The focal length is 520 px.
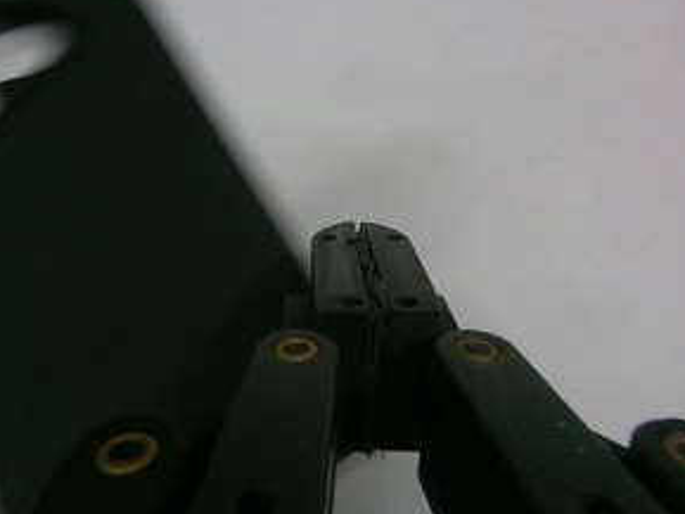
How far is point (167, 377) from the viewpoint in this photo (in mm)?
96

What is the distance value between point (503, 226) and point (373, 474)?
2.78 inches

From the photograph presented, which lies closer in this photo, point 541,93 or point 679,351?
point 679,351

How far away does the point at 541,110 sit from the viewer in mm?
155

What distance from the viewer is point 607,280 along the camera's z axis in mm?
134

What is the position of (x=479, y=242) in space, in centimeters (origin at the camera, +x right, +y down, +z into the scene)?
(3.5, -0.4, 13.5)

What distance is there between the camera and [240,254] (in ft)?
0.37

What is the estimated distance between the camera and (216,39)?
0.16 metres

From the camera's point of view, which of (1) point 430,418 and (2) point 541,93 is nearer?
(1) point 430,418

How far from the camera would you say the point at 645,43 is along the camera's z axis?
16.9cm

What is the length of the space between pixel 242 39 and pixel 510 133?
0.09 metres

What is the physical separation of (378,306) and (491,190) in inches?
2.88

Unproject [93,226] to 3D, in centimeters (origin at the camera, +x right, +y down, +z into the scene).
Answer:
(-5.7, -0.7, 11.3)

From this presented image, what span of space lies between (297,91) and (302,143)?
0.061 feet

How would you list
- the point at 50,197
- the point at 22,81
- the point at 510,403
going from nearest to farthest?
the point at 510,403
the point at 50,197
the point at 22,81

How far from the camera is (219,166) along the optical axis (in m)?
0.13

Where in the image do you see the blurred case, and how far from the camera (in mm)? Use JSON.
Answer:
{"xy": [77, 287], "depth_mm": 104}

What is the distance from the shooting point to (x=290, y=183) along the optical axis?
139mm
